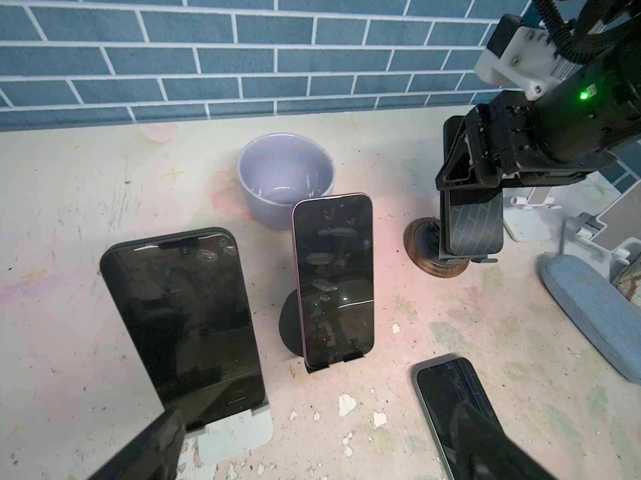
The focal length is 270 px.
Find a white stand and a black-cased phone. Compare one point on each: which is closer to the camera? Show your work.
White stand: pixel (238, 433), depth ≈ 25.0 cm
Black-cased phone: pixel (332, 221), depth ≈ 22.3 cm
Compare the depths: 22.3 < 25.0
Answer: black-cased phone
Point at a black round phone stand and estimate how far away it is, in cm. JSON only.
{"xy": [289, 327], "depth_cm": 30.7}
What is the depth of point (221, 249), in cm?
16.0
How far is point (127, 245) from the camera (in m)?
0.146
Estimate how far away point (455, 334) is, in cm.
33.0
